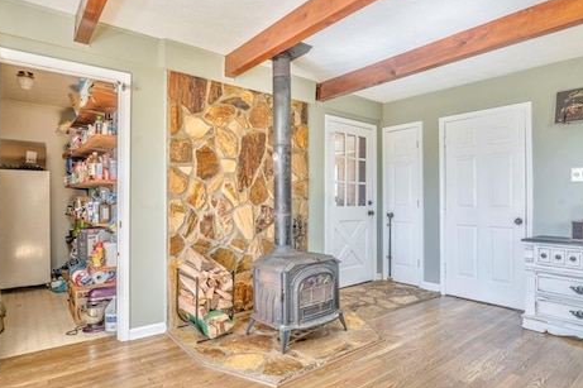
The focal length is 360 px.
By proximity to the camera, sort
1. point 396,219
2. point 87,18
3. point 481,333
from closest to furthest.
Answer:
point 87,18 → point 481,333 → point 396,219

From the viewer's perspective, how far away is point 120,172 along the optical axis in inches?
121

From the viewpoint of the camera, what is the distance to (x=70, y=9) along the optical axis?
273 cm

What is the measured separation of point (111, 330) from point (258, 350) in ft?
4.65

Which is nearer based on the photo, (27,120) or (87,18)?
(87,18)

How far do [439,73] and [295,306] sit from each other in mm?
2894

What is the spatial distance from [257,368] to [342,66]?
2953mm

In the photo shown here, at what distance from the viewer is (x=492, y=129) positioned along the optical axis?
3941mm

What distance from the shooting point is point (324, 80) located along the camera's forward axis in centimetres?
424

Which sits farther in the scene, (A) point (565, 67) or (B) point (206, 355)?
(A) point (565, 67)

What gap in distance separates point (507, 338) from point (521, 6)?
2614 mm

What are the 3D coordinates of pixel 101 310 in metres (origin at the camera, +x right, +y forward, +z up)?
(-1.71, 3.32, -1.05)

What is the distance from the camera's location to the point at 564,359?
8.47ft

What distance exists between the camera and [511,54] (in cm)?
332

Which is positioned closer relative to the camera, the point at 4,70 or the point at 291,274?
the point at 291,274

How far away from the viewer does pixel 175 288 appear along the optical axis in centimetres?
328

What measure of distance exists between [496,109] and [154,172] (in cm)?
362

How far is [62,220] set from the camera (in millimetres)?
5258

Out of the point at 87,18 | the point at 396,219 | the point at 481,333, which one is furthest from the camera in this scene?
the point at 396,219

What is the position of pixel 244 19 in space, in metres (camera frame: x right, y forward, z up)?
(-0.36, 2.80, 1.35)

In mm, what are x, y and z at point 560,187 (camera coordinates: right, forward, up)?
(2666, 3452, 63)

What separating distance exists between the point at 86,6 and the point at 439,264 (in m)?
4.31

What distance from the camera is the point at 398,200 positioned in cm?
490
